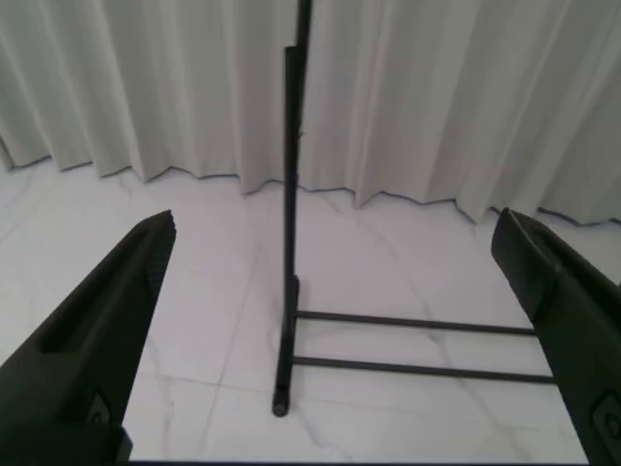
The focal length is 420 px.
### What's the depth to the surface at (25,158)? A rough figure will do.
The surface at (25,158) sits about 1.54 m away.

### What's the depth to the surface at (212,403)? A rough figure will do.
The surface at (212,403) sits about 0.97 m away.

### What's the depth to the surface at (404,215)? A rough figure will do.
The surface at (404,215) sits about 1.51 m away.

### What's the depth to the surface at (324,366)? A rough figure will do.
The surface at (324,366) sits about 1.06 m away.

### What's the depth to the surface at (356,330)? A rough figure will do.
The surface at (356,330) sits about 1.14 m away.

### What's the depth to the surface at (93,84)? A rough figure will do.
The surface at (93,84) sits about 1.34 m away.

